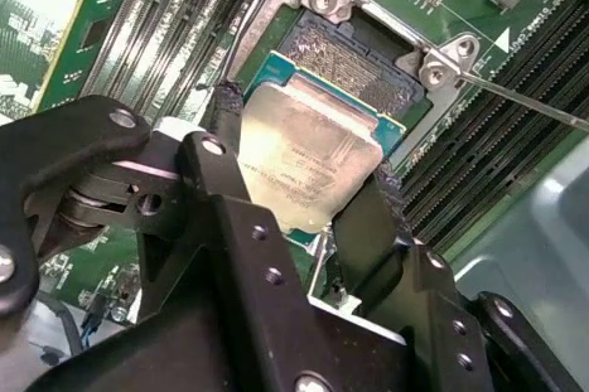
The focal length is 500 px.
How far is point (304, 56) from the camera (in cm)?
16.8
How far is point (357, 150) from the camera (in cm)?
14.3
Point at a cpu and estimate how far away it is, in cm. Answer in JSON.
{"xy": [298, 173], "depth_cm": 14.7}
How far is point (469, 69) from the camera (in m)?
0.17
